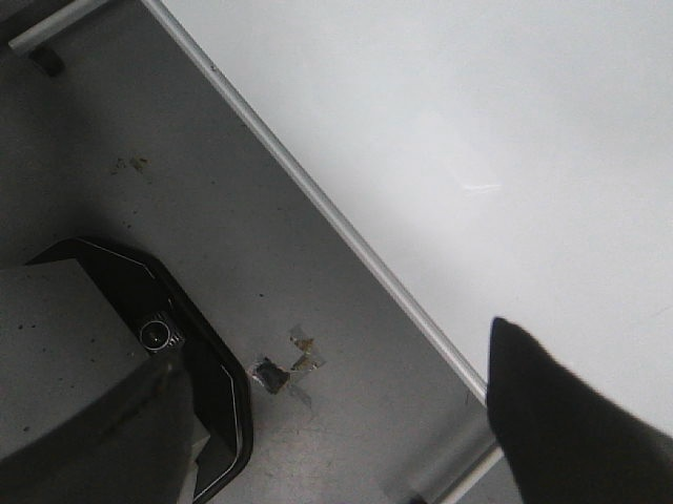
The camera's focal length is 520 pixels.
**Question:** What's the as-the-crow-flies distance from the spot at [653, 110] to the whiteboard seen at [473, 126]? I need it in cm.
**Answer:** approx 9.6 centimetres

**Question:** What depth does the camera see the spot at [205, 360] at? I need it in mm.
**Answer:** About 935 millimetres.

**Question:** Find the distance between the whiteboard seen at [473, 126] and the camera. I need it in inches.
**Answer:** 12.7 inches, roughly.

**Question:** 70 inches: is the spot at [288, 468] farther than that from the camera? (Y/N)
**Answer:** N.

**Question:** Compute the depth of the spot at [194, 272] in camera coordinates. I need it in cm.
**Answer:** About 107.5 centimetres from the camera.

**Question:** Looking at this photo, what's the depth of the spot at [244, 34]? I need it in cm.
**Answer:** Somewhere near 41.1 centimetres.

